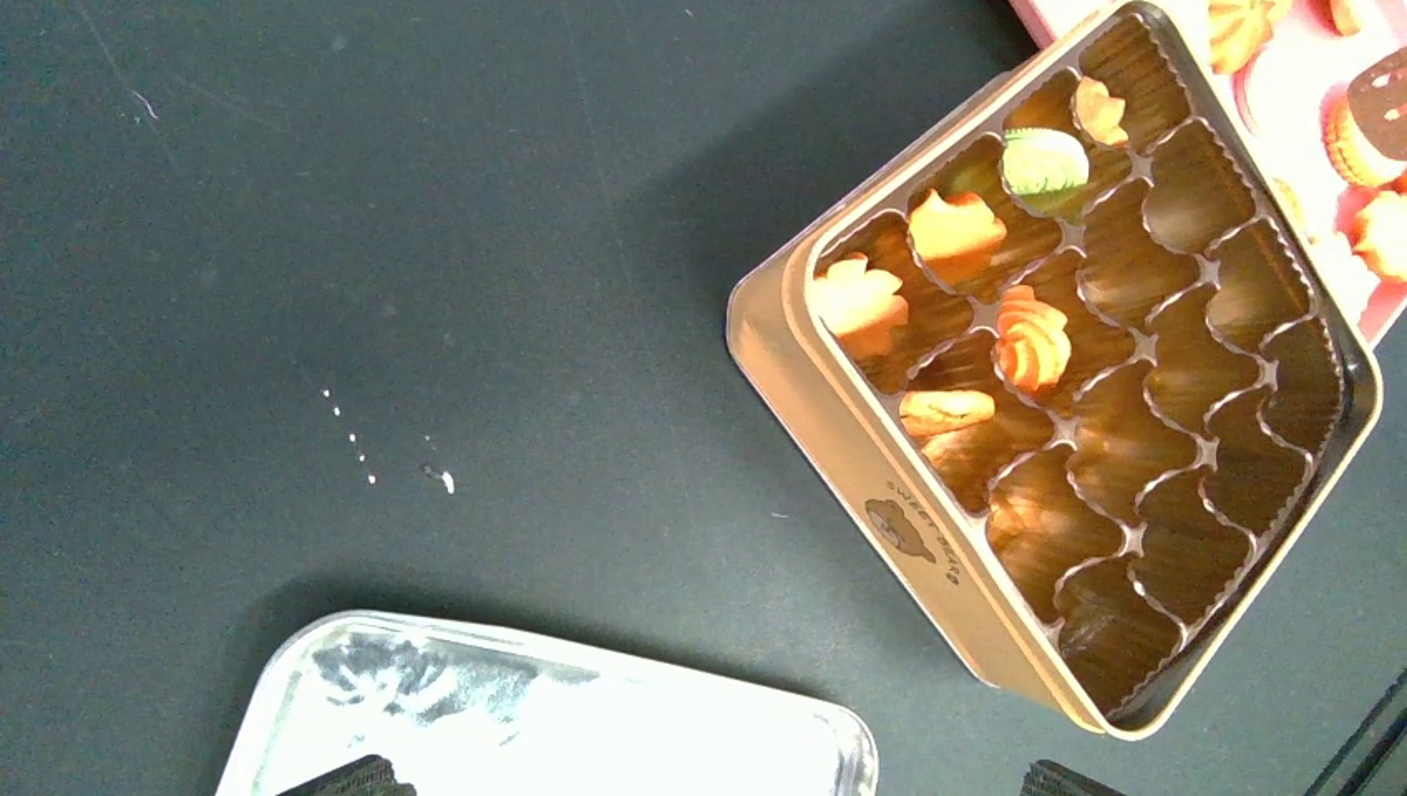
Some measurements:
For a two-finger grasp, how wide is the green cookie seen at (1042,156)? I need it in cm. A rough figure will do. 2 centimeters.
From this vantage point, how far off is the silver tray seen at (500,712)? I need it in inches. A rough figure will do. 8 inches.
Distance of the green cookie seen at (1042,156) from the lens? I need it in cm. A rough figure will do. 23 centimeters.
